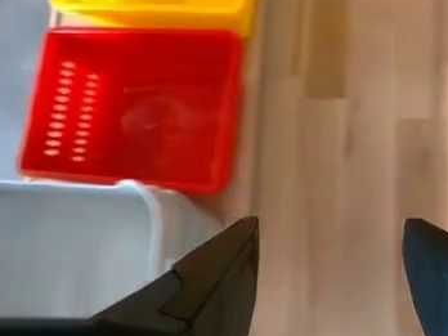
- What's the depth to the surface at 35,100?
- About 34.8 cm
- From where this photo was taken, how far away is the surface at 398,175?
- About 33.9 cm
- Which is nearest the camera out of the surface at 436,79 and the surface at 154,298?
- The surface at 154,298
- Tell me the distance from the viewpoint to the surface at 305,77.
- About 38.2 cm
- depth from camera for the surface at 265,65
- About 39.8 cm
